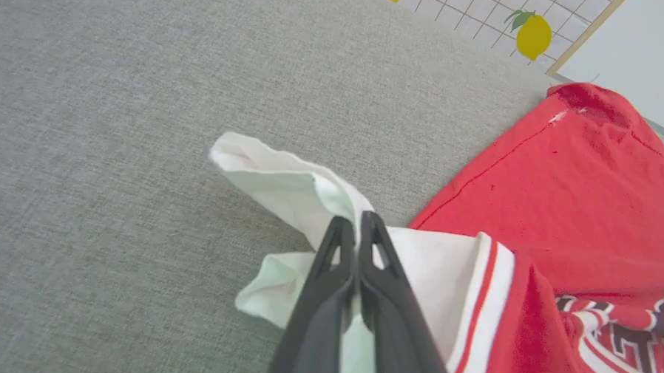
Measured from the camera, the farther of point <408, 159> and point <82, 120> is point <408, 159>.
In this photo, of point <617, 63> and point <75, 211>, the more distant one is point <617, 63>.
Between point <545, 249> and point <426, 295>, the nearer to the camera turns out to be point <426, 295>.
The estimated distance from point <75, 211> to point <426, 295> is 0.144 m.
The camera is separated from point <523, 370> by 0.148 m.
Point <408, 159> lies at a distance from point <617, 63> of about 1.123 m.
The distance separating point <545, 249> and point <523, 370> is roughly 0.072 m.
